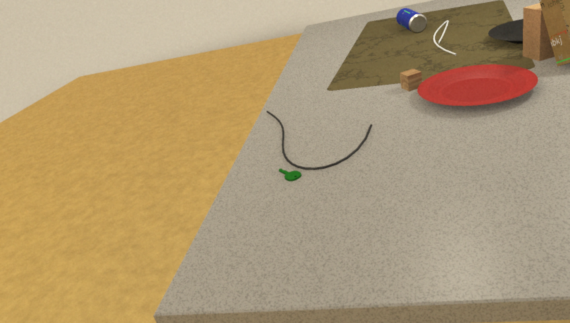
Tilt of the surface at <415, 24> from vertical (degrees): 0
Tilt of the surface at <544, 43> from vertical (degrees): 0
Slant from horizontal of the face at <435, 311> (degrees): 90
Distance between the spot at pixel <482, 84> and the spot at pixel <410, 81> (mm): 134
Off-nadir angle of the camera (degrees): 63
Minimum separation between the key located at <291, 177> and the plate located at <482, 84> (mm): 284
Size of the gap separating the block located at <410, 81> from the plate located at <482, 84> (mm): 7
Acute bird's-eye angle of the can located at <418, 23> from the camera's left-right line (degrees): 86
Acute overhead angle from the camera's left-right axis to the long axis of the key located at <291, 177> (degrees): 55
